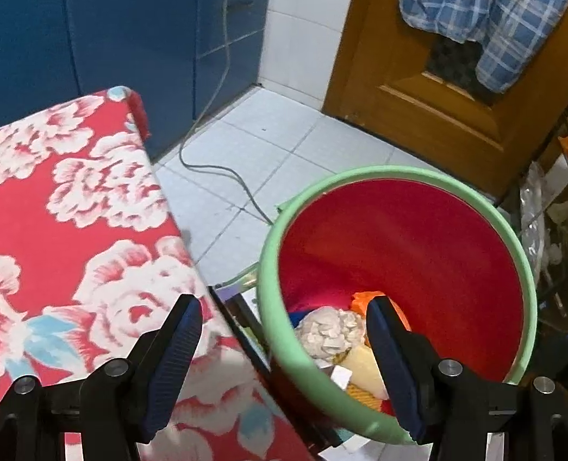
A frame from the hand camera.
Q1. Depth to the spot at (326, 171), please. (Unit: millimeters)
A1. 1071mm

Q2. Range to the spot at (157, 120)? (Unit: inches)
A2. 34.2in

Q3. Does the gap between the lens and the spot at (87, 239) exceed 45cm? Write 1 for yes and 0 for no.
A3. 0

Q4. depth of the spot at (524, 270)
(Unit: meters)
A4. 0.250m

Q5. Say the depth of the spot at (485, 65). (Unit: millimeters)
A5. 754mm

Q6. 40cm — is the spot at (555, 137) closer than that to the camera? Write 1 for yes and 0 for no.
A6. 0

